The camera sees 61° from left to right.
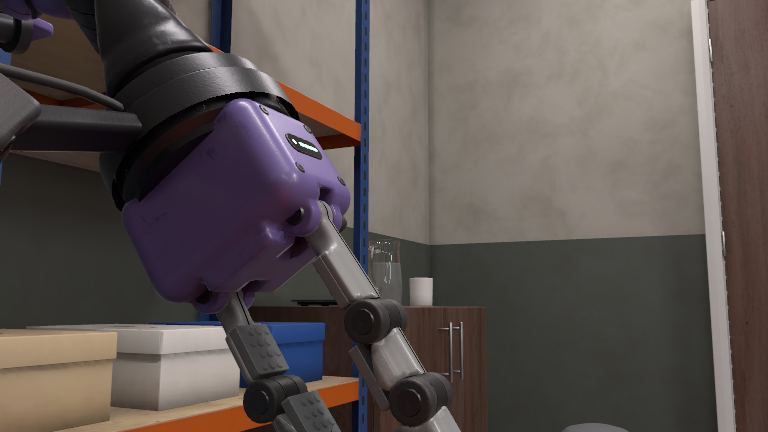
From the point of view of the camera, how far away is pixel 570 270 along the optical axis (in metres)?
2.729

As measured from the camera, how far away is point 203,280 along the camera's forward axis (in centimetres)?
20.3

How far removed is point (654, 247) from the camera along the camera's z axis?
8.522 ft

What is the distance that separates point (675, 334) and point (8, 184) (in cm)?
230.9

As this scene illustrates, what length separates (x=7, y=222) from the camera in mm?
1187

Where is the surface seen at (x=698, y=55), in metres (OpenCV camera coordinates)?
(1.204, -0.614, 2.501)

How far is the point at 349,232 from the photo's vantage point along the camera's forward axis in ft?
7.676

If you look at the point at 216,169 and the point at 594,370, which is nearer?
the point at 216,169

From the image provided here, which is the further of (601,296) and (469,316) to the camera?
(601,296)

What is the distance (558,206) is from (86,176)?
1.981 meters

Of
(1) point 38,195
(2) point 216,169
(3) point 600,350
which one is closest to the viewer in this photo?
(2) point 216,169

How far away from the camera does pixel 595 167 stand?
2.740 m

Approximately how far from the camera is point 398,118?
2795mm

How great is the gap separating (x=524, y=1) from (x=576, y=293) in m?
1.332

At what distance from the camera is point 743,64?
2.443 m

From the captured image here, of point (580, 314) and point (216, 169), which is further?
point (580, 314)

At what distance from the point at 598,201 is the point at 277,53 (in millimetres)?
1480

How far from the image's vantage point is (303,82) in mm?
2127

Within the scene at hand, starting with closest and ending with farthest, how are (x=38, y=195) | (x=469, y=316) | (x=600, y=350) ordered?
(x=38, y=195) < (x=469, y=316) < (x=600, y=350)

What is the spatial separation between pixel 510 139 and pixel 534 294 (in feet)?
2.275

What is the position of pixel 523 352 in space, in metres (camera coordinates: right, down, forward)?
(0.592, 0.579, 2.773)

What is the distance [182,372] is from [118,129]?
0.912 meters

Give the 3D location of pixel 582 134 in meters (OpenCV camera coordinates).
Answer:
(0.845, -0.347, 2.781)
